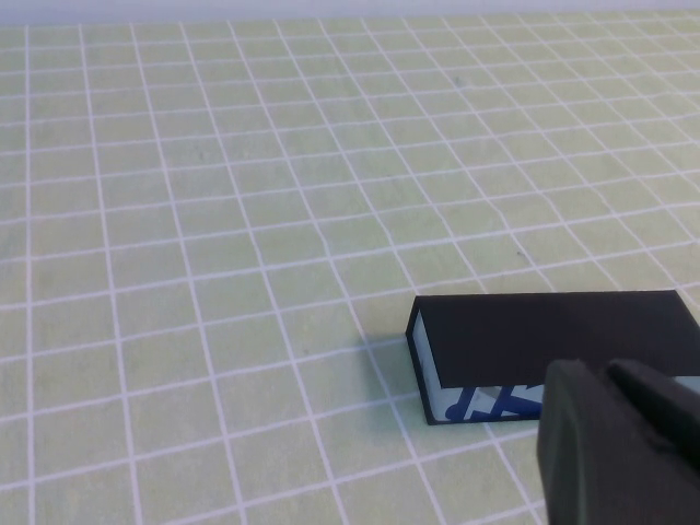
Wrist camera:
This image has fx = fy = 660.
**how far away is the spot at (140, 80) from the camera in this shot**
Around 23.8 inches.

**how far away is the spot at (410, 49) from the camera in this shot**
Around 27.6 inches.

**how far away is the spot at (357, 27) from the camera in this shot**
Around 28.5 inches.

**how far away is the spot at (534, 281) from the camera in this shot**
Around 18.6 inches.

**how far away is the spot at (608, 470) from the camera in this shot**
Around 2.9 inches.

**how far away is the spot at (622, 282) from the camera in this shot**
Around 18.9 inches.

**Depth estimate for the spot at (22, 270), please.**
Around 17.0 inches.

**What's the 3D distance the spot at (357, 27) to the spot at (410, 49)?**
Around 2.7 inches.

